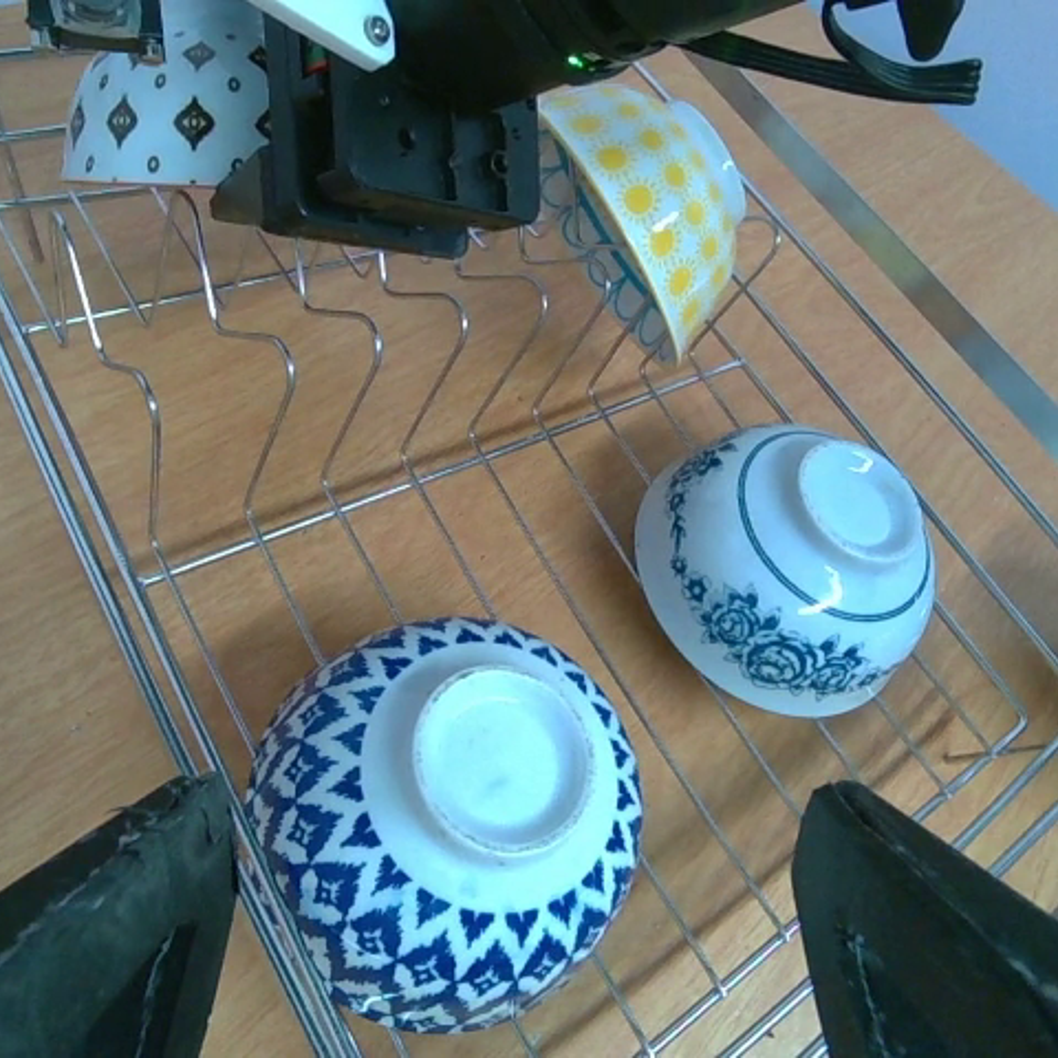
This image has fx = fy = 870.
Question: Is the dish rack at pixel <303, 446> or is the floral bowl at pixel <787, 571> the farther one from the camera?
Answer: The dish rack

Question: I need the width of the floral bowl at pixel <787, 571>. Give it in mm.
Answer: Approximately 100 mm

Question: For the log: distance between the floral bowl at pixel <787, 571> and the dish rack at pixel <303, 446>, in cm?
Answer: Approximately 18.8 cm

